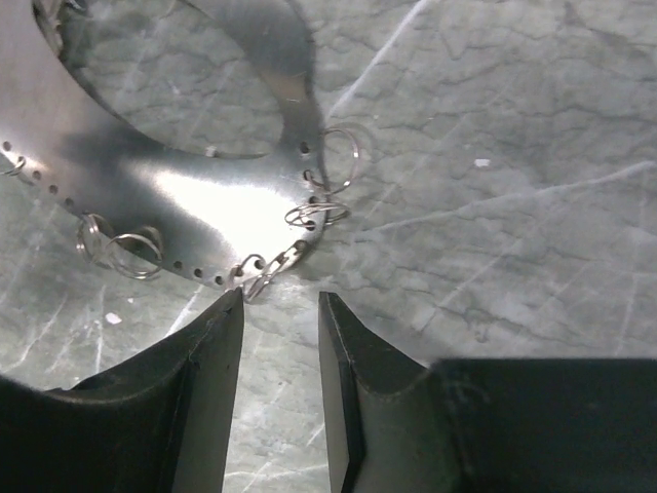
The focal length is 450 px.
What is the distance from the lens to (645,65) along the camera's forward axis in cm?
13.2

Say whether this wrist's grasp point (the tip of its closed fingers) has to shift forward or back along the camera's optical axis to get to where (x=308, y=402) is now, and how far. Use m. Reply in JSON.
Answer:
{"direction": "forward", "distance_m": 0.037}

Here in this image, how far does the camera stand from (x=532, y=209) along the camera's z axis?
148mm

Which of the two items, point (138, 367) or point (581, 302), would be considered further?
point (581, 302)

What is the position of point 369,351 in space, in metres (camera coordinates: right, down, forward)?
(0.008, 0.021, 0.089)

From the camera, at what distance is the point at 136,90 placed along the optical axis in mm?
174

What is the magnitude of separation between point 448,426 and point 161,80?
174mm

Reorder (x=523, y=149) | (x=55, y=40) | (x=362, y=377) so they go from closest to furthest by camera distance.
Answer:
(x=362, y=377) → (x=523, y=149) → (x=55, y=40)

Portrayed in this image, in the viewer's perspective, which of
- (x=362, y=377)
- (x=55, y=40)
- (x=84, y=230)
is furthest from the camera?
(x=84, y=230)

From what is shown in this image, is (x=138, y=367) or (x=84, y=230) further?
(x=84, y=230)

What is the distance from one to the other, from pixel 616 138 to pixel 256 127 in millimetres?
117

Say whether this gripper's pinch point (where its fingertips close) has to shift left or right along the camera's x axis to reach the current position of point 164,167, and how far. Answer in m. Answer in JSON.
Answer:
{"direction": "left", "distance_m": 0.050}

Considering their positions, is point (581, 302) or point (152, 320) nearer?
point (581, 302)

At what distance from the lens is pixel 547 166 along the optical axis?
144 mm

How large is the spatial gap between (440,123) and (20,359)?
239 mm

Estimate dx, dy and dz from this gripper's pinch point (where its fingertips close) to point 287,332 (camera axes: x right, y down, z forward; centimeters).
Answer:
(-0.1, 1.7, 3.2)

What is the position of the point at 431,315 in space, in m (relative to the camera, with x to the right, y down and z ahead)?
(0.037, 0.025, 0.164)

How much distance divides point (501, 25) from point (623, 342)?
10.8 cm

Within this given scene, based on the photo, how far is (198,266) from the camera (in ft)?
0.60

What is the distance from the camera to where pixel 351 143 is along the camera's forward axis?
0.514 ft

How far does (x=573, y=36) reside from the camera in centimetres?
13.4

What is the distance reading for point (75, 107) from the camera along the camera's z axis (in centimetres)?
17.3

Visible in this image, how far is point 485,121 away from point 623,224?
53 mm

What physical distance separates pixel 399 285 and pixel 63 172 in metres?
0.15

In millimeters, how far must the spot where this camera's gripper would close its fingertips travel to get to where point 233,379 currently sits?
32

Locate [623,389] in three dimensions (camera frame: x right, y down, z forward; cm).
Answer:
(2.2, 1.1, 3.4)

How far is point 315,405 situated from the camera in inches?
7.29
